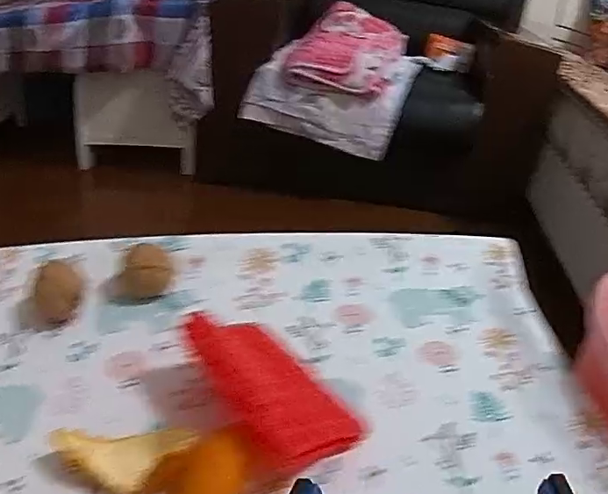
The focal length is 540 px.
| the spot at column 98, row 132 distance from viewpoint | 61.8 inches. |
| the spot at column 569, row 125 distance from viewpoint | 47.4 inches. |
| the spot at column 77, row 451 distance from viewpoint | 8.4 inches. |
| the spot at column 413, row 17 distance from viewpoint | 63.7 inches. |
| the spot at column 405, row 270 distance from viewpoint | 14.6 inches. |
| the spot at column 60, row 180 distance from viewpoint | 61.9 inches. |
